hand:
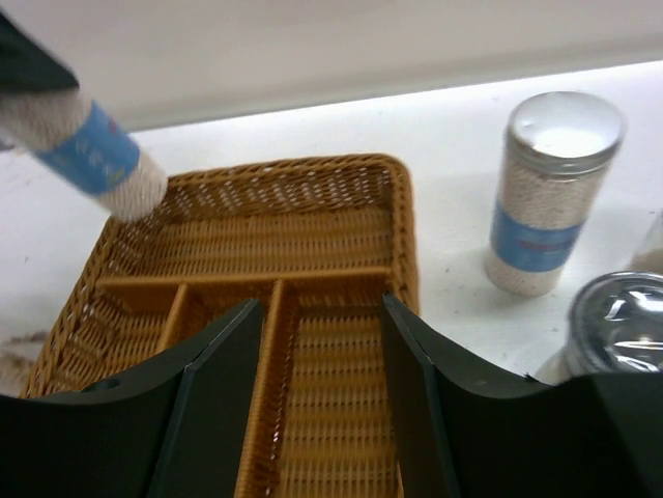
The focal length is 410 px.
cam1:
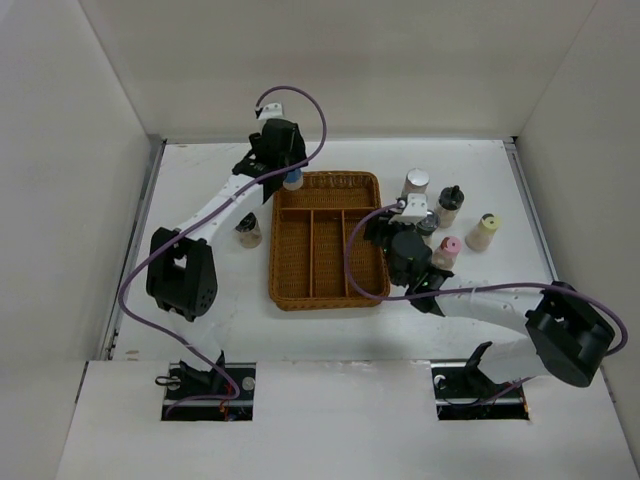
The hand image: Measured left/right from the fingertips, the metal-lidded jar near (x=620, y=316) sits 0.13 metres right.
